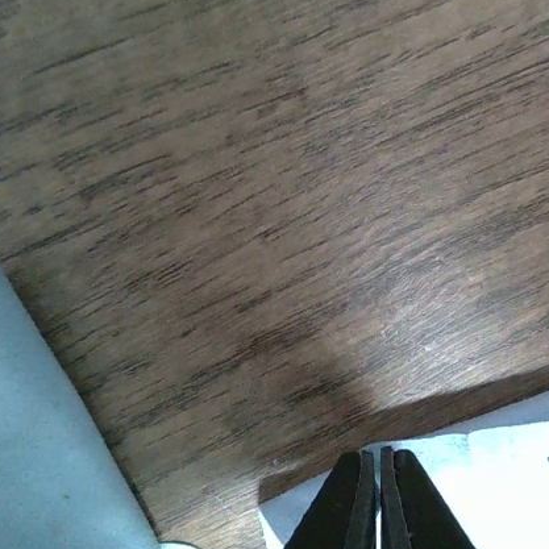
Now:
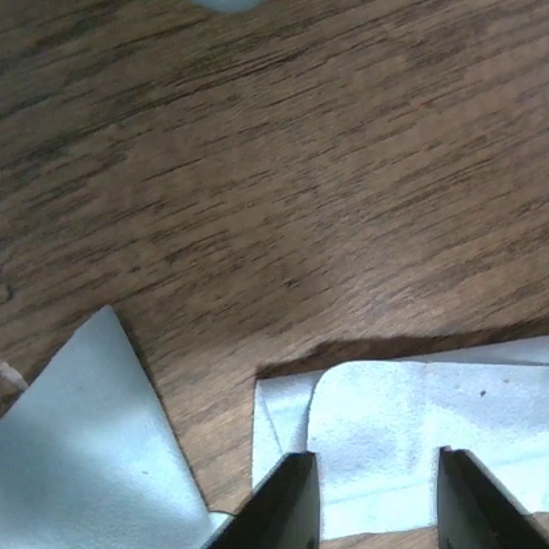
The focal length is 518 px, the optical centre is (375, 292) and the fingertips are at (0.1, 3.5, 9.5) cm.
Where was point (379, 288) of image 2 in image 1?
[396, 244]
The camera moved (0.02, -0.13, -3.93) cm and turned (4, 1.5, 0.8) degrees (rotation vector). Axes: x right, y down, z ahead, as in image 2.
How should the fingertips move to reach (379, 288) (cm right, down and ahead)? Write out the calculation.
Match in image 1: (396, 244)
Lens distortion: small
Corrected for the turn = (396, 244) rotated by (-4, -1.5, -0.8) degrees = (382, 280)
Disparity in y = 280 − 288 = -8 px, too small to triangulate
Estimated depth ≈ 13.3 cm
Right of the camera = (x − centre x) × depth / focal length = (379 − 375) × 13.3 / 518 = 0.1 cm
Down from the camera = (y − centre y) × depth / focal length = (288 − 292) × 13.3 / 518 = -0.1 cm
From the fingertips = (right, down, depth) − fingertips = (0.1, -0.1, 13.3) − (0.1, 3.5, 9.5) = (0.0, -3.6, 3.8) cm
If I closed now, would that point be between the fingertips? no
